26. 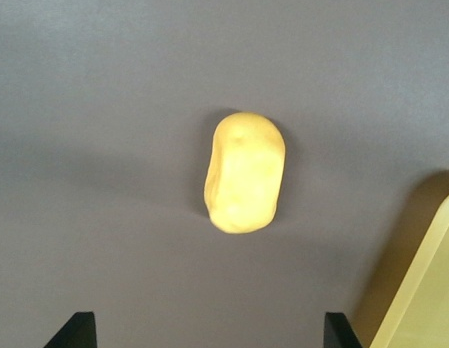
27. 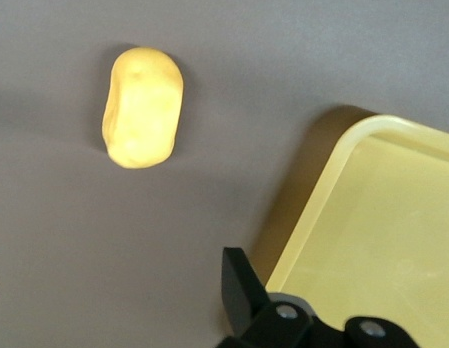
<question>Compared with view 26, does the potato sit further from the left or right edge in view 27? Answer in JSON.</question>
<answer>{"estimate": "right"}</answer>
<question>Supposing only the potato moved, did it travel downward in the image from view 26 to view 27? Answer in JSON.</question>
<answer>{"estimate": "no"}</answer>
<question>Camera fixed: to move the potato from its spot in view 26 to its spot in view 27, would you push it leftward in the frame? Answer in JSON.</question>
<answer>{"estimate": "yes"}</answer>
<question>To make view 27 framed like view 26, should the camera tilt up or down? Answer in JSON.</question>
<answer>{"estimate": "up"}</answer>
